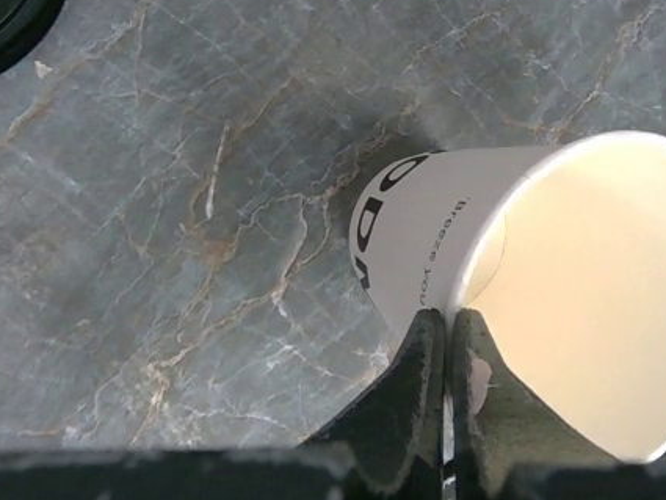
Which one's further back, the surface at (74, 57) or the surface at (422, 192)?
The surface at (74, 57).
distance from camera to the surface at (196, 35) (cm)?
23.3 cm.
distance from the surface at (60, 58) to the surface at (303, 331) (cm)?
12.2 cm.
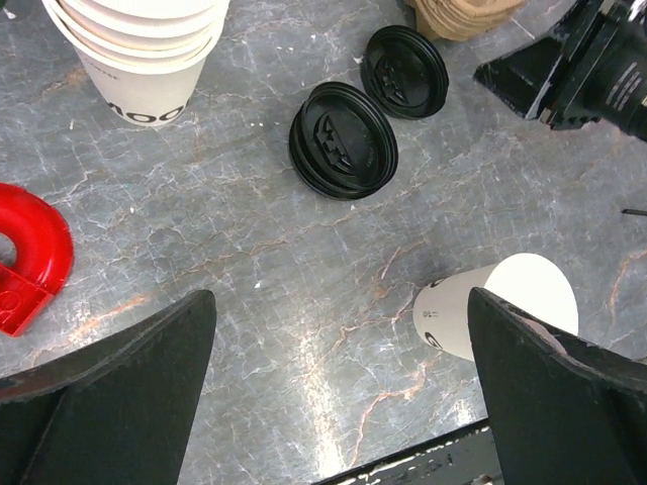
Which one's further back, the surface at (640, 312) or the surface at (202, 104)?
The surface at (640, 312).
distance from camera to the surface at (461, 326) (cm)?
31.1 cm.
distance from the surface at (357, 318) to the surface at (305, 244) (cm)?
7.7 cm.
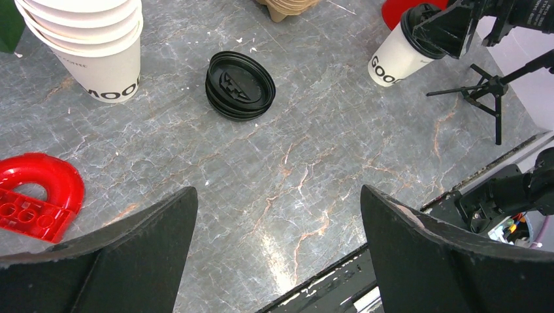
Which one's further back, the surface at (240, 55) or the surface at (486, 155)?
The surface at (486, 155).
distance from camera to the surface at (185, 291) (cm)?
30.5 cm.
distance from the surface at (449, 297) to the surface at (185, 291) (cm)?
29.7 cm.
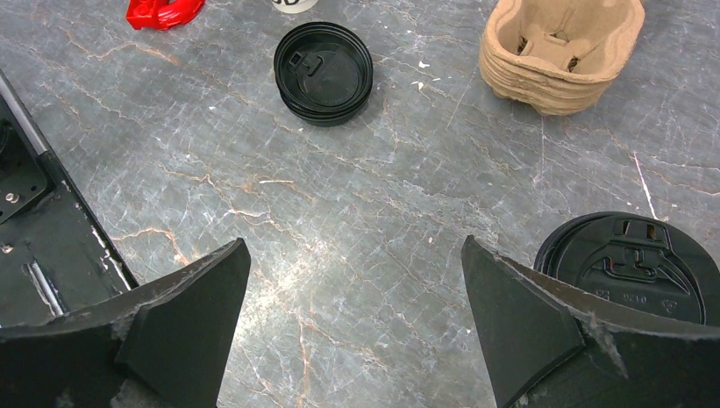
Which one's further back, the surface at (617, 70) or the surface at (571, 210)?
The surface at (571, 210).
distance from camera to the surface at (561, 368) (cm)?
7.8 cm.
distance from the surface at (561, 368) to the surface at (691, 35) (cm)?
44.4 cm.
